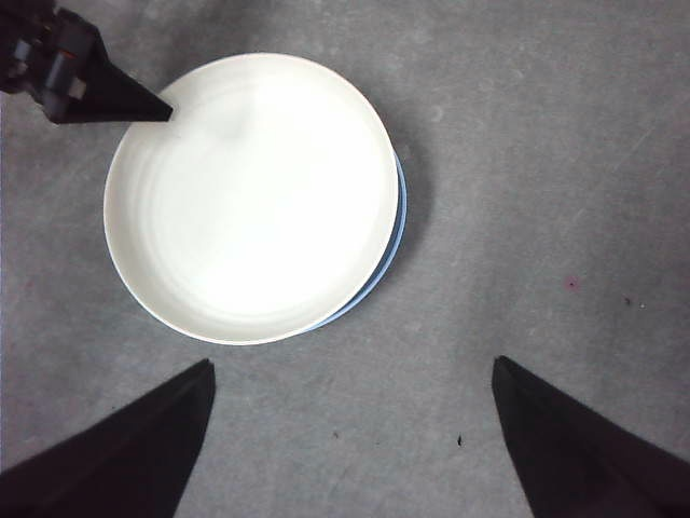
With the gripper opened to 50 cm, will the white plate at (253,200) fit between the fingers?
Yes
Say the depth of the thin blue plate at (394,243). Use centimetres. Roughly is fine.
35 cm
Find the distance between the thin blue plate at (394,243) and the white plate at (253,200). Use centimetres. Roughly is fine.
11 cm
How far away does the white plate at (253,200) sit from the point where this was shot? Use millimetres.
370 mm
